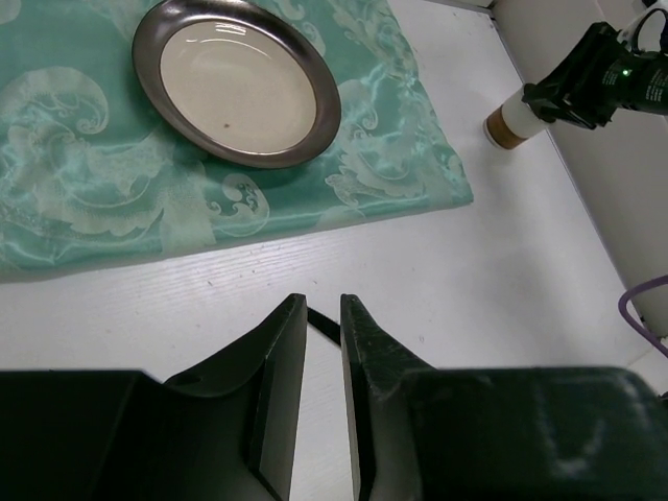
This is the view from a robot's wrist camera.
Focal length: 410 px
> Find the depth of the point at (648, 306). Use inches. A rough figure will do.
28in or so.
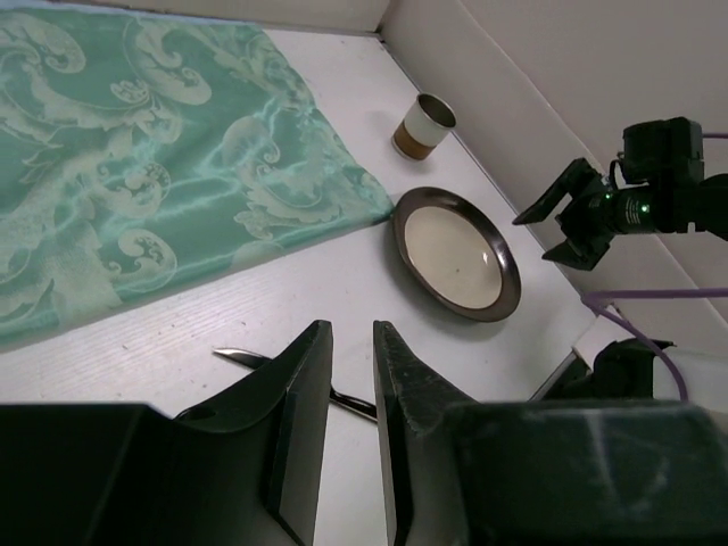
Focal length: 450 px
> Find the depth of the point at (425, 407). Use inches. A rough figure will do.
3in or so.
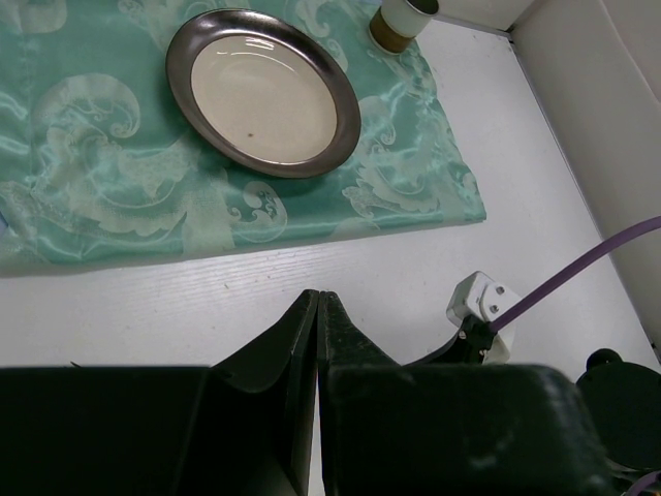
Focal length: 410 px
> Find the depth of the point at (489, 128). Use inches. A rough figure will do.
26in or so.
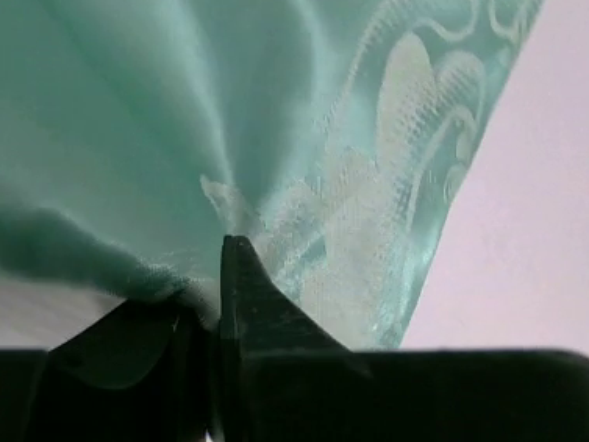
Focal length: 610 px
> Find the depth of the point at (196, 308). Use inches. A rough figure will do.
4in or so.
